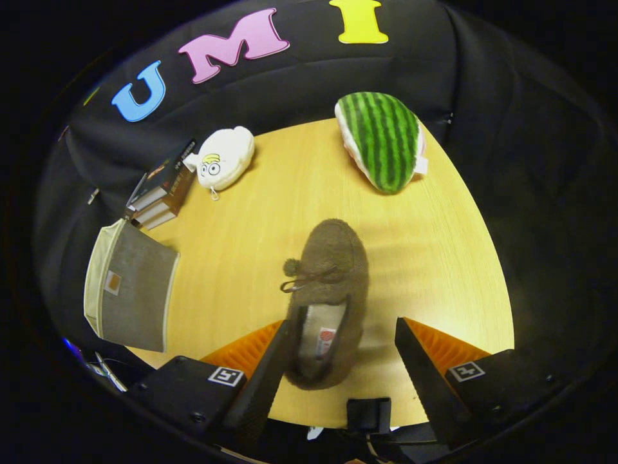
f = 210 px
What's farther from the viewpoint: the yellow wooden table at (442,258) or the watermelon plush at (383,138)? Tell me briefly.
Answer:
The watermelon plush is further away.
Between the brown fuzzy slipper at (329,284) and the yellow wooden table at (442,258), what's the distance? Tell me briefly.
Answer:
~0.150 meters
what is distance of the brown fuzzy slipper at (329,284) to the camera
Tell me briefly.
Answer:
Close to 0.211 meters.
How far from the camera would you say the white plush toy at (224,156) is? Tell me briefly.
Answer:
It's about 0.434 meters away.
How far apart are the white plush toy at (224,156) and the spot at (263,90) in real space, point to point? Tell me briefly.
Answer:
Around 0.366 meters.
What's the range from the camera to the spot at (310,251)? Tell me briefly.
Answer:
Roughly 0.243 meters.
I'm trying to tell which is farther from the camera, the spot at (270,296) or the spot at (360,357). Tell me briefly.
Answer:
I'd go with the spot at (270,296).
